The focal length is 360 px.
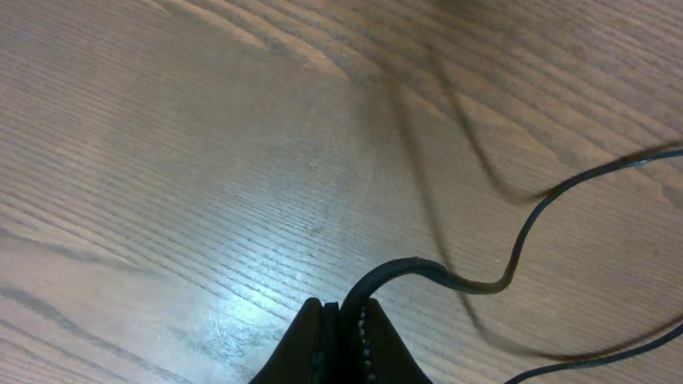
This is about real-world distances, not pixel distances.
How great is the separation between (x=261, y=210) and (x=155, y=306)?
0.356 ft

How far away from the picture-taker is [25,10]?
253 mm

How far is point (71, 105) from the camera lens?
25.7 centimetres

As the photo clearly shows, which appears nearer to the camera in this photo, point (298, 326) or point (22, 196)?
point (298, 326)

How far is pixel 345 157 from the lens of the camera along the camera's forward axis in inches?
10.18

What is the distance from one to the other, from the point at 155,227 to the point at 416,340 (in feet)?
0.687

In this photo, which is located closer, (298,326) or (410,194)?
(298,326)

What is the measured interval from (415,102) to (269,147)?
108 mm

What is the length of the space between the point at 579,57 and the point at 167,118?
29.5cm

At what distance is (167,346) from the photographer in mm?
271

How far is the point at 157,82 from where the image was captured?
25.6 cm

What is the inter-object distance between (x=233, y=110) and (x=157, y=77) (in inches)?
2.31

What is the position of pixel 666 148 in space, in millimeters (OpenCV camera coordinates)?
(233, -31, 256)

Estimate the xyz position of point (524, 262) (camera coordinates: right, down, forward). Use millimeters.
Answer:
(134, 51, 263)

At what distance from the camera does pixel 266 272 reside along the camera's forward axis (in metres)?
0.266

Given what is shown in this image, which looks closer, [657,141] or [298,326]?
[298,326]

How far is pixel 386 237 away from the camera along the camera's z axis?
0.862ft

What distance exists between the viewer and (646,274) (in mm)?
263

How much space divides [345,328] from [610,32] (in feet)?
0.946

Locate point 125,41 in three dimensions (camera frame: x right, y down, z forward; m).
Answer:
(-0.153, -0.106, 0.254)

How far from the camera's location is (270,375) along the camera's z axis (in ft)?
0.193
